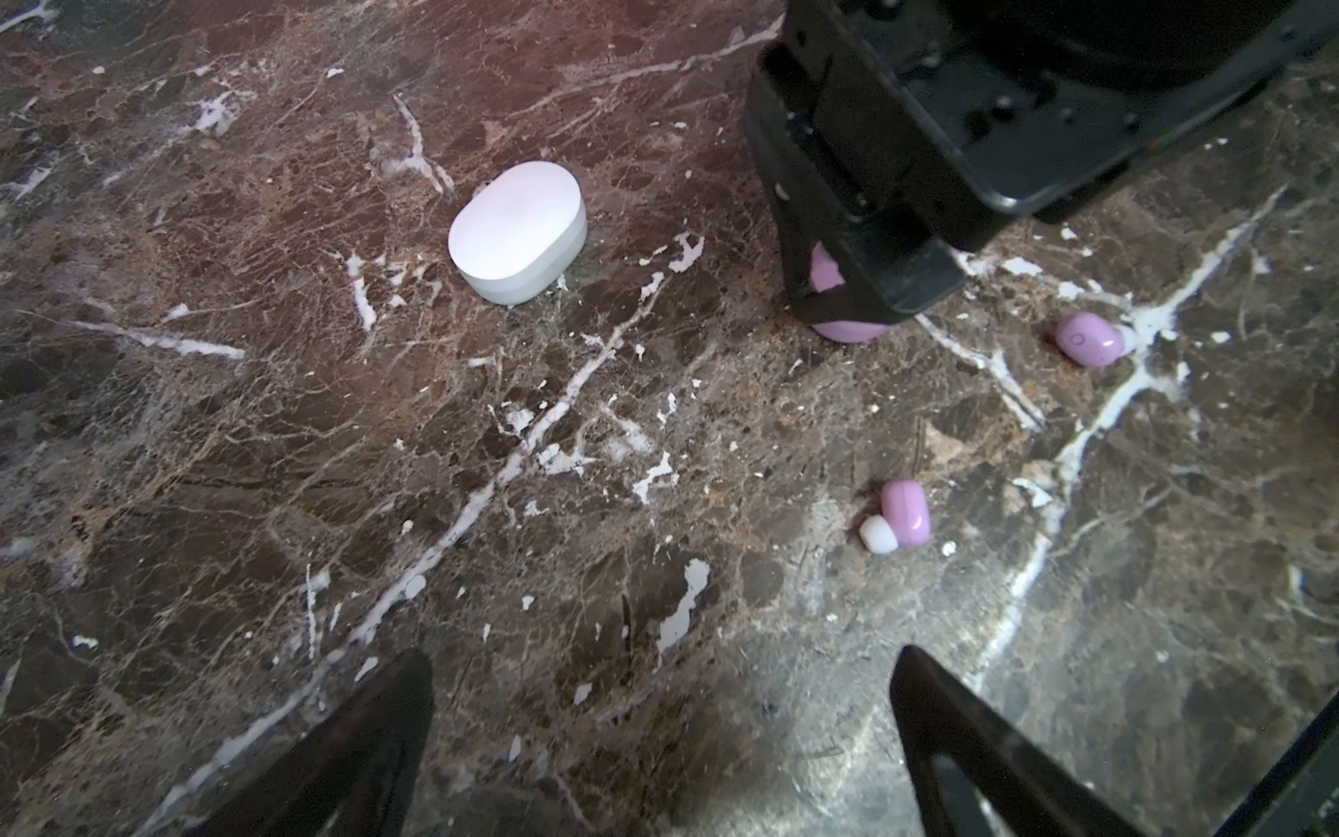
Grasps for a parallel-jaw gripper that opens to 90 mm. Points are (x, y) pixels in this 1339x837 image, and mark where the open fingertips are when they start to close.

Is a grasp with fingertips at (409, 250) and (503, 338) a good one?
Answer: No

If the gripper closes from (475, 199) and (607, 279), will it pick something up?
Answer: Yes

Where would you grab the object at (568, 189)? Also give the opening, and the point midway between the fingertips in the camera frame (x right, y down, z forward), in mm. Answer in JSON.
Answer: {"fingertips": [[439, 234], [611, 287]], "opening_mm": 83, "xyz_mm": [-58, -58, 205]}

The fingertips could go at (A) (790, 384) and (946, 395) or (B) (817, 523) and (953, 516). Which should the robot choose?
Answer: B

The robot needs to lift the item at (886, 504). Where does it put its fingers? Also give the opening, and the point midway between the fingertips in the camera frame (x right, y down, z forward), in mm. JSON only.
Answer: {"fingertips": [[861, 457], [912, 585]], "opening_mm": 44, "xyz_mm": [82, 39, 168]}

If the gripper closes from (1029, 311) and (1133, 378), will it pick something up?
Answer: Yes

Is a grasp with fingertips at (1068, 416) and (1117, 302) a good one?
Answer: Yes

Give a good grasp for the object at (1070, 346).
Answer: [[1003, 322], [1155, 366]]

